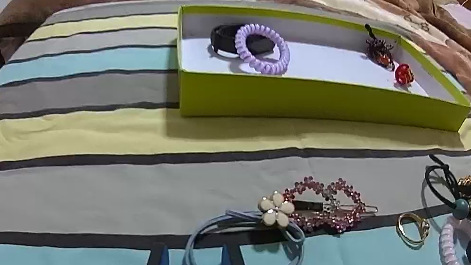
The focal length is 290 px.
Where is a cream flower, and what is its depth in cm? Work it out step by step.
Location: (278, 211)
Opposite edges: (261, 199), (289, 222)
Apparent size = √((289 - 261)² + (222 - 199)²) = 36 px
Actual size ≈ 1.7 cm
Depth = focal length × actual size / apparent size = 290 × 1.7 / 36 = 13.7 cm
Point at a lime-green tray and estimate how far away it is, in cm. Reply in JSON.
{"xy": [222, 82], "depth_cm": 16.8}
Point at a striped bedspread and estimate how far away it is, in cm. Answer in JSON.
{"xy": [74, 165], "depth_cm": 16.1}
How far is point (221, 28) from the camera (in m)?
0.254
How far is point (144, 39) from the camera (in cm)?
27.3
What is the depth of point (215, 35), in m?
0.241
